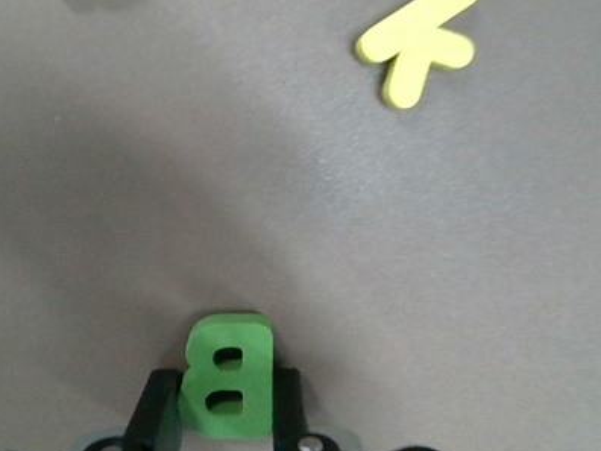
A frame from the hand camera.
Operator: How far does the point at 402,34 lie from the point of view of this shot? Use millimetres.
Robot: 144 millimetres
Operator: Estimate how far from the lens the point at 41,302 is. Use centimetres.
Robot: 14.9 centimetres
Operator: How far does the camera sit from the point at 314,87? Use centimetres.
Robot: 15.0 centimetres
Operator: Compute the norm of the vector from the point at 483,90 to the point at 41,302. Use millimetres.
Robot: 128 millimetres
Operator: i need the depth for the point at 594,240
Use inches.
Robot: 6.5 inches
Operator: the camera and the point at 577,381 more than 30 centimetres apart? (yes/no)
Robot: no
